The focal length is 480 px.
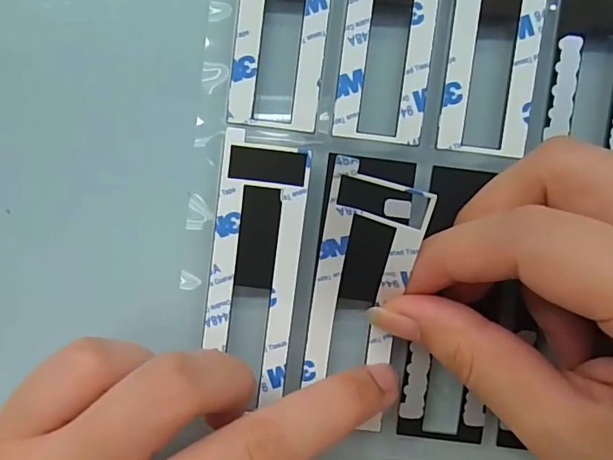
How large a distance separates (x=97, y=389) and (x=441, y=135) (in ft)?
0.391

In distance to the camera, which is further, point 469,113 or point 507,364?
point 469,113

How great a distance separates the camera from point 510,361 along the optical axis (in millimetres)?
125

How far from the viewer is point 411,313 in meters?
0.139

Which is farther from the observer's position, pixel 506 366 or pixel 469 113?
pixel 469 113

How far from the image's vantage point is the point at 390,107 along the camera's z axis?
15.1cm

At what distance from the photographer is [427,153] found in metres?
0.152

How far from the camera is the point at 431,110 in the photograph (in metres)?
0.151

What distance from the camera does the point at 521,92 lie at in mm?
150

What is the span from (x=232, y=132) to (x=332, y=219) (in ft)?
0.139

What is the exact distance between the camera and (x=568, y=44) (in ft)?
0.489

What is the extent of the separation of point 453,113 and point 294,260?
2.67 inches

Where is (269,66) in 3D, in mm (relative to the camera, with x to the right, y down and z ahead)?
(-12, -54, 160)

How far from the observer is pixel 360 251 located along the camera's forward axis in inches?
5.68

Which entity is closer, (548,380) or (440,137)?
(548,380)

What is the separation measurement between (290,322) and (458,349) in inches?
2.06

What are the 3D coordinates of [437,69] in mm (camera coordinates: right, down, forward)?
(41, -50, 150)

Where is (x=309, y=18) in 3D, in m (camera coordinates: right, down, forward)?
(0.001, -0.065, 0.148)

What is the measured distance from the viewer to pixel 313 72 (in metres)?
0.150

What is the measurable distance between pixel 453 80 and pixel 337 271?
69mm
